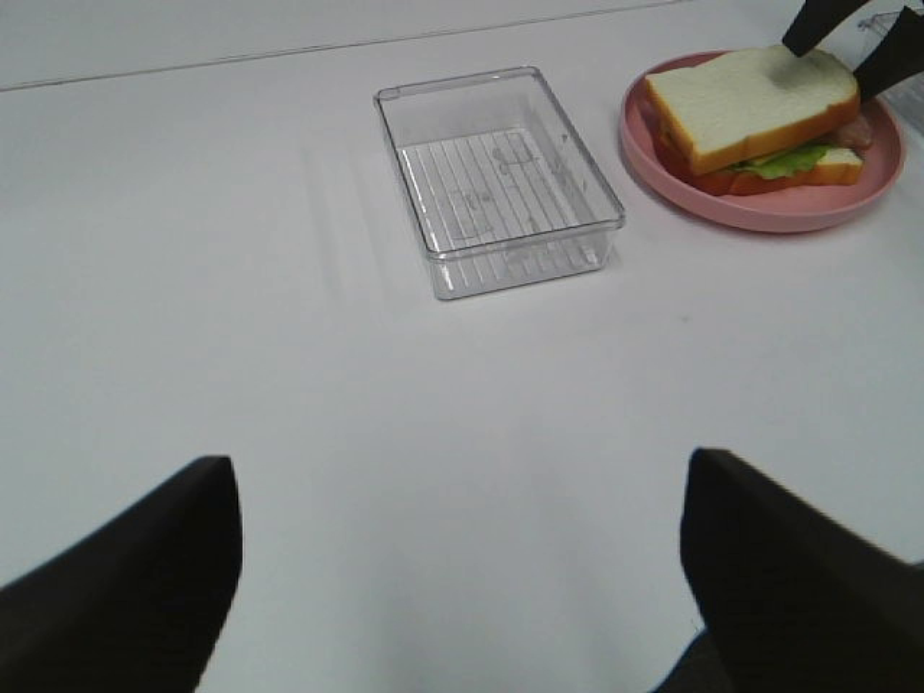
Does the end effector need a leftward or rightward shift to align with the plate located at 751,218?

right

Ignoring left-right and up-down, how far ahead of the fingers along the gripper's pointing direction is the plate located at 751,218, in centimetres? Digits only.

38.5

